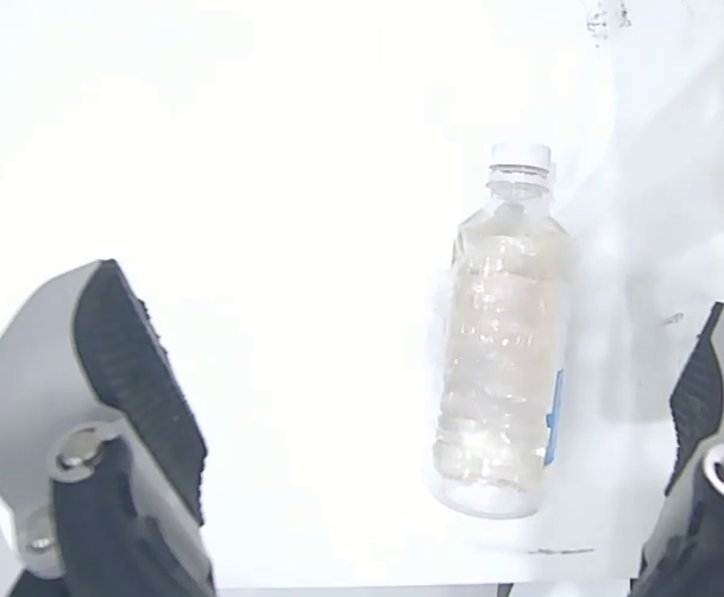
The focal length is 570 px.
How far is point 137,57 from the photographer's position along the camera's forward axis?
34.4 centimetres

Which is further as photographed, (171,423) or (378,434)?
(378,434)

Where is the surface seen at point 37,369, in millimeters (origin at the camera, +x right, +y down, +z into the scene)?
(-50, 11, 92)

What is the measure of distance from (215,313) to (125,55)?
0.163 metres

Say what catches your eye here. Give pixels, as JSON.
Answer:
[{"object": "clear plastic bottle", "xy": [502, 351]}]

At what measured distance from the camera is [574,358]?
0.309 meters

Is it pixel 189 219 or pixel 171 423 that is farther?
pixel 189 219

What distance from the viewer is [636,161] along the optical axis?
29.2 cm

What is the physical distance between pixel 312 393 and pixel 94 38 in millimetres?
250

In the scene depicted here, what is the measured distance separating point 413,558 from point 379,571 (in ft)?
0.072

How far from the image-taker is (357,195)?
0.325 m

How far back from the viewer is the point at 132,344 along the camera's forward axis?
0.107 metres

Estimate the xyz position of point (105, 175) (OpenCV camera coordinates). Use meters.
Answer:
(-0.155, -0.074, 0.355)

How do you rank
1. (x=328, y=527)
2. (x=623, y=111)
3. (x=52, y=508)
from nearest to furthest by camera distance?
(x=52, y=508) < (x=623, y=111) < (x=328, y=527)

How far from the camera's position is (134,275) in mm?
357

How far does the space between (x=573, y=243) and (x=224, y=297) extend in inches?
8.06

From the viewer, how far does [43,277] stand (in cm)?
36.9

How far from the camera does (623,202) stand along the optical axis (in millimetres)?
296
